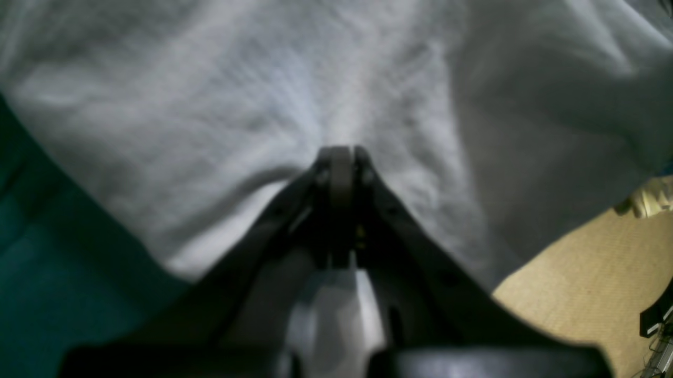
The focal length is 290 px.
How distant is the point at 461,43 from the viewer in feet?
0.47

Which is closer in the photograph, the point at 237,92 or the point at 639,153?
the point at 237,92

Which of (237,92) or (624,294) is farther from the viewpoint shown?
(624,294)

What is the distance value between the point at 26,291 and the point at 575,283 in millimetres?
1499

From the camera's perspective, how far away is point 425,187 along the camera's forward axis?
0.13 meters

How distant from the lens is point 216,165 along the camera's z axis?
112 millimetres

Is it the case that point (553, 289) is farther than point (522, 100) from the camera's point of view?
Yes

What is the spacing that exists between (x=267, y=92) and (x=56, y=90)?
0.07 m

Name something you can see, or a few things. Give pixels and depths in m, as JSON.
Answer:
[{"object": "white cloth", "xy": [263, 79], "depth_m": 0.115}]

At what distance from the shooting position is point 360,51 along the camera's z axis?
0.430 ft

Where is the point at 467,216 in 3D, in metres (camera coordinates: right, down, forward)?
(0.059, 0.011, 0.135)

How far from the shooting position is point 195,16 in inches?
4.27

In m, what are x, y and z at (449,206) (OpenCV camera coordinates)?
(0.050, 0.007, 0.132)

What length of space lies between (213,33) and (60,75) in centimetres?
5.4

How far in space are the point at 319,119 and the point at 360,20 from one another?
48mm

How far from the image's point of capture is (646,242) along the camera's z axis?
3.940 feet

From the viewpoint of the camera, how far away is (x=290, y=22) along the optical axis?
11.5 cm

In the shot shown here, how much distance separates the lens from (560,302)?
1104mm
